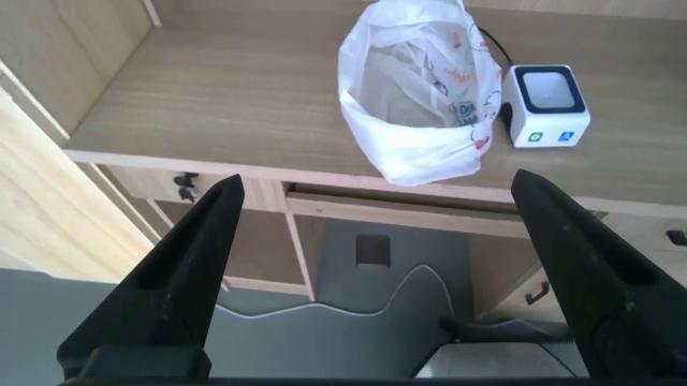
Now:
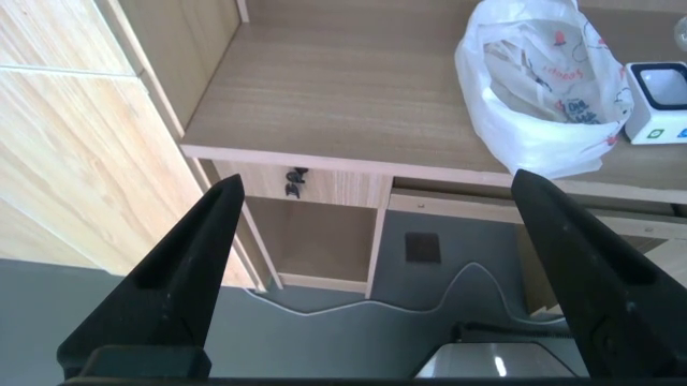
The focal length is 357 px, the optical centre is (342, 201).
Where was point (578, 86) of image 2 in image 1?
[471, 88]
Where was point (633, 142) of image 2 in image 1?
[516, 145]
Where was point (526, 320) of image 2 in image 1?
[473, 323]
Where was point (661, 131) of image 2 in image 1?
[540, 134]
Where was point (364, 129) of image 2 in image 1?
[249, 133]
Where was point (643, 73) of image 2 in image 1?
[526, 76]
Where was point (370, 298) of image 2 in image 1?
[316, 301]
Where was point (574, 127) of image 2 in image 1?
[427, 130]
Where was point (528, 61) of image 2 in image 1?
[430, 63]
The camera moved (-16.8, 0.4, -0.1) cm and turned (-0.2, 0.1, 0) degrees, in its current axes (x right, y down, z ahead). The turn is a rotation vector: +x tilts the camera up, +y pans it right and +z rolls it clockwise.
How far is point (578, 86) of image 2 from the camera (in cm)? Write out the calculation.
Match in image 1: (471, 88)
Lens distortion: small
Without the rotation = (471, 88) rotated by (0.2, -0.1, 0) degrees = (470, 87)
Shift in x = 470 - 578 = -108 px
Pixels from centre = 470 - 342 = 128 px
Depth = (focal length · move right - pixels from centre · move ahead) / shift = (357 · (-16.8) - 128 · (-0.1)) / (-108) = (-5997.6 - (-12.8)) / (-108) = -5984.8 / (-108) = 55.4 cm
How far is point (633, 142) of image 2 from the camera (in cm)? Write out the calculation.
Match in image 1: (516, 145)
Lens distortion: small
Without the rotation = (516, 145) rotated by (0.2, -0.1, 0) degrees = (515, 144)
Shift in x = 515 - 633 = -118 px
Pixels from centre = 515 - 342 = 173 px
Depth = (focal length · move right - pixels from centre · move ahead) / shift = (357 · (-16.8) - 173 · (-0.1)) / (-118) = (-5997.6 - (-17.3)) / (-118) = -5980.3 / (-118) = 50.7 cm
